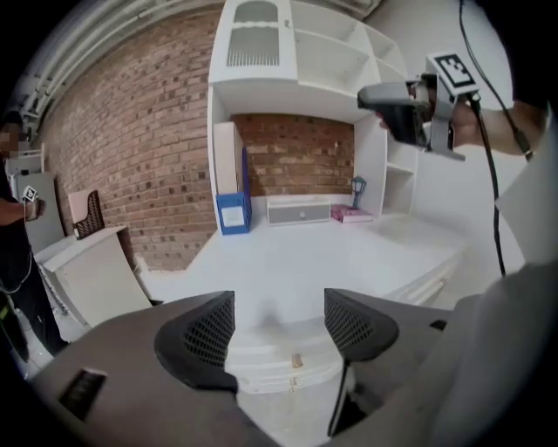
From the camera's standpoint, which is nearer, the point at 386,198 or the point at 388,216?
the point at 388,216

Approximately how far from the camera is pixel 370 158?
1.764 ft

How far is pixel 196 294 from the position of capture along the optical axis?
172 mm

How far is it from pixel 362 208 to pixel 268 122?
2.277 ft

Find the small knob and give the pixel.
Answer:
(296, 358)

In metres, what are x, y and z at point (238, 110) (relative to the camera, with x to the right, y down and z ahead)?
(-0.197, -0.538, 0.502)

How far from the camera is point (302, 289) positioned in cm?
18.9

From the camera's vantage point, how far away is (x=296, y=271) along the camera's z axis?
23.1cm

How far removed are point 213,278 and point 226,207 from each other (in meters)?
0.221

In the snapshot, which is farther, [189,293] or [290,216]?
[290,216]

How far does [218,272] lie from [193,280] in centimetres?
4.7

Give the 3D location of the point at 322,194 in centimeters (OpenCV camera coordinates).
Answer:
(26.8, -17.9, 79.5)

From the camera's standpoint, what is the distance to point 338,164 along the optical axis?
752mm

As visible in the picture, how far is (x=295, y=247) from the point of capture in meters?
0.317

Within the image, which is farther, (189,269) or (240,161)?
(240,161)

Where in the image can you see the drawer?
(287, 384)

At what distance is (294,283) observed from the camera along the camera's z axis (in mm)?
203

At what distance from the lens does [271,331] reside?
0.130 metres

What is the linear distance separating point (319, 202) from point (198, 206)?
26.10 inches
